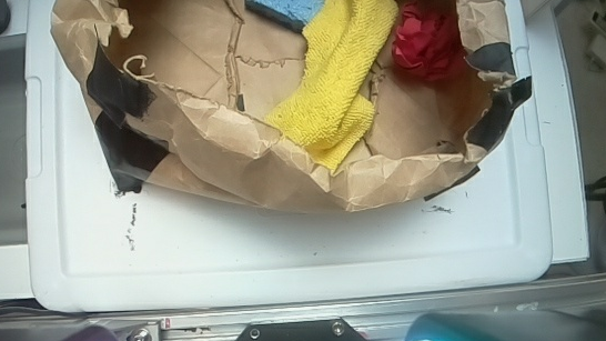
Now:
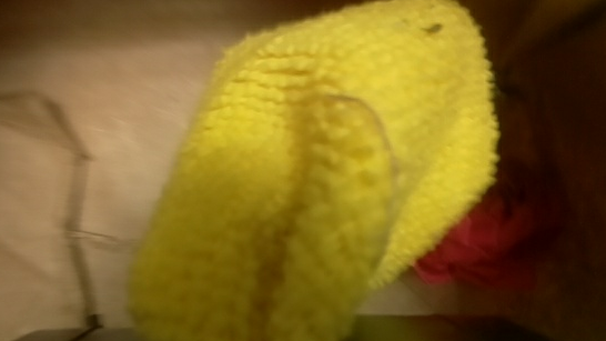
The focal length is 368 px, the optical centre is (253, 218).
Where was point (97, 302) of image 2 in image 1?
[241, 87]
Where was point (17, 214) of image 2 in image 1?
[208, 45]
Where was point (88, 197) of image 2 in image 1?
[241, 38]
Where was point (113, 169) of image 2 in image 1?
[253, 26]
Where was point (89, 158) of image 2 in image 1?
[243, 21]
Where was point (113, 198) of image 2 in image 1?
[252, 39]
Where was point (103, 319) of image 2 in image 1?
[243, 96]
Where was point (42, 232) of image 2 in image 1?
[219, 53]
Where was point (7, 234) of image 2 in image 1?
[203, 54]
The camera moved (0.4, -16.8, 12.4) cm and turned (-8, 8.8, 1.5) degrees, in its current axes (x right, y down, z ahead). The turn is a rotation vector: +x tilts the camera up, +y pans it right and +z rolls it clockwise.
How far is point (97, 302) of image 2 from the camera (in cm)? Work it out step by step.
Match in image 1: (241, 87)
Lens distortion: small
Corrected for the turn = (241, 87) rotated by (8, -8.8, -1.5) degrees = (177, 24)
Parallax in y = 24 − 302 = -278 px
Pixels from centre = 24 − 218 = -194 px
Depth = (focal length × move down − pixels from centre × move ahead) ÷ parallax = (368 × (-16.8) − (-194) × 12.4) ÷ (-278) = (-6182.4 − (-2405.6)) ÷ (-278) = -3776.8 ÷ (-278) = 13.6 cm
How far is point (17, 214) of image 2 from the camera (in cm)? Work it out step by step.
Match in image 1: (208, 45)
Lens distortion: too large to triangulate
Estimated depth ≈ 12.6 cm
